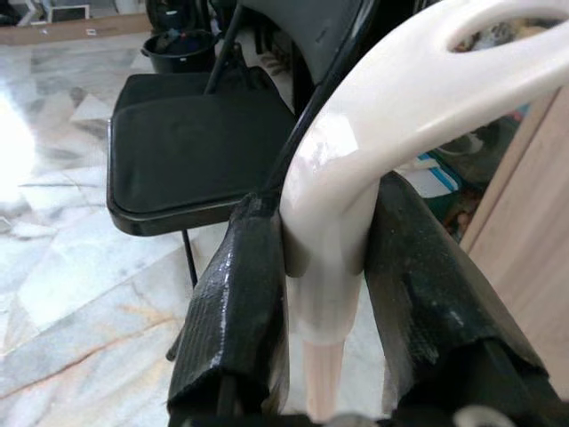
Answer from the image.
Query: What distance is there between pixel (553, 131) and pixel (33, 207)? Use centimeters. Just the number.
Result: 137.1
Query: Is it pixel (113, 213) or pixel (116, 246) that's closer to the camera?
Result: pixel (113, 213)
Query: Tell which is farther away: pixel (553, 131) or pixel (127, 104).
Result: pixel (127, 104)
Query: Determine the distance from pixel (113, 213) to pixel (485, 114). Use centimeters. Just the number.
Result: 59.0
Query: Roughly how far is pixel (127, 104) from pixel (554, 318) in the actual scene? Use centimeters. Just the number.
Result: 119.1
Query: How far into the scene is pixel (554, 318), counting from the camera? Use centimeters. Just the number.
Result: 45.9
